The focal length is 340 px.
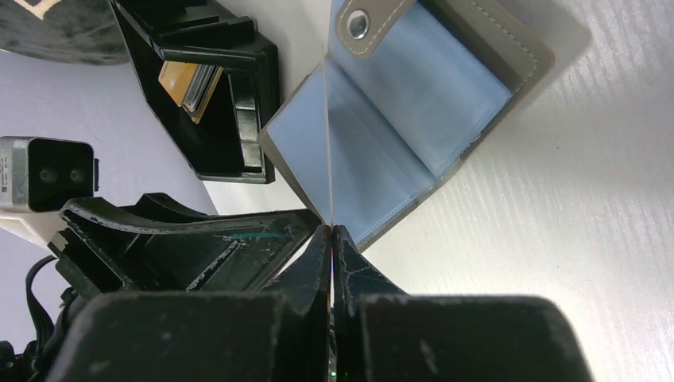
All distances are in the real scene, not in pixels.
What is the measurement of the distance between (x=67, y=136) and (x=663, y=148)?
2.695 ft

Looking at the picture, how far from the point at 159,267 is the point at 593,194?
7.81 inches

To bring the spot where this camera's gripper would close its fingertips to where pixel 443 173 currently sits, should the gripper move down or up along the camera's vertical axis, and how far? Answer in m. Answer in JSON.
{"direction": "up", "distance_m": 0.024}

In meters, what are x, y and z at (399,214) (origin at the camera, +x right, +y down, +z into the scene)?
(0.029, 0.010, 0.154)

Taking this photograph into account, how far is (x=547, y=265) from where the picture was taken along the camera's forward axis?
148mm

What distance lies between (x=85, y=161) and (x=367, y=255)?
20.9 cm

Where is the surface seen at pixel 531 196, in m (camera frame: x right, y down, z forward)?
(0.081, 0.002, 0.141)

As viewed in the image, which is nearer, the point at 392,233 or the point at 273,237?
the point at 273,237

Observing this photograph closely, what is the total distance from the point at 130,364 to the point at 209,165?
0.297 metres

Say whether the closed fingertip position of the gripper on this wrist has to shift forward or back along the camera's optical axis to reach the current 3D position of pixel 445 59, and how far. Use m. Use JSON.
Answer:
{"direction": "back", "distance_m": 0.023}

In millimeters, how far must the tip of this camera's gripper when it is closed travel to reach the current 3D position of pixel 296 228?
31

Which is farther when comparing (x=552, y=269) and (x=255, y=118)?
(x=255, y=118)

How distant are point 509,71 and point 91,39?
58.6 centimetres

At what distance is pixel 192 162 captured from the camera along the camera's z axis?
0.309 meters

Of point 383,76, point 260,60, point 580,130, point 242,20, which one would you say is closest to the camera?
point 580,130

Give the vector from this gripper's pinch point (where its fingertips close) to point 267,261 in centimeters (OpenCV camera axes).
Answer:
(-3.3, 1.9, 2.7)

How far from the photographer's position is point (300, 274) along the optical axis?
0.296ft

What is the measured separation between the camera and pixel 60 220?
0.654 feet

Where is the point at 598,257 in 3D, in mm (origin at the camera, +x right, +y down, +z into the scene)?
(100, 25, 129)

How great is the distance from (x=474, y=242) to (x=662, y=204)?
0.263 feet

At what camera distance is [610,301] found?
0.434ft

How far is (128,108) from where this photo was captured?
2.295 ft

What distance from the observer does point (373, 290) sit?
0.080 meters

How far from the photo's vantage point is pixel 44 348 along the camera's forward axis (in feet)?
0.625

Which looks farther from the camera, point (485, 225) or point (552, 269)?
point (485, 225)

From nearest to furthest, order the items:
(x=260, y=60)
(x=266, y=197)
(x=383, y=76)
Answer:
(x=383, y=76) < (x=260, y=60) < (x=266, y=197)

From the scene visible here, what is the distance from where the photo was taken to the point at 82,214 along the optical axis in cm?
17.3
